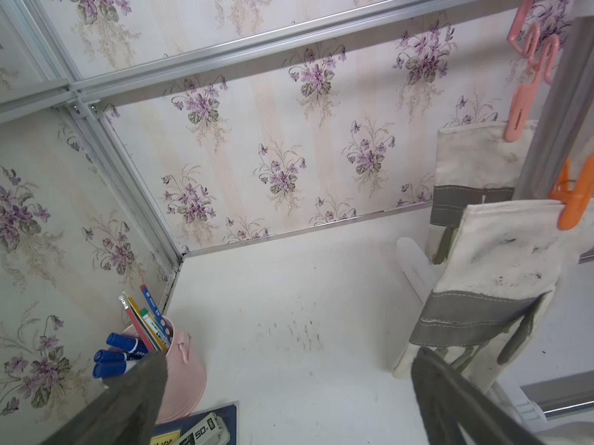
Which is further into the scene, pixel (39, 195) or pixel (403, 162)?
Pixel (403, 162) is more distant.
Which is further into the scene, pixel (390, 88) or pixel (178, 351)?
Pixel (390, 88) is more distant.
How far are pixel (24, 129) and pixel (39, 195) from each other? A rough figure will do.
approx 4 in
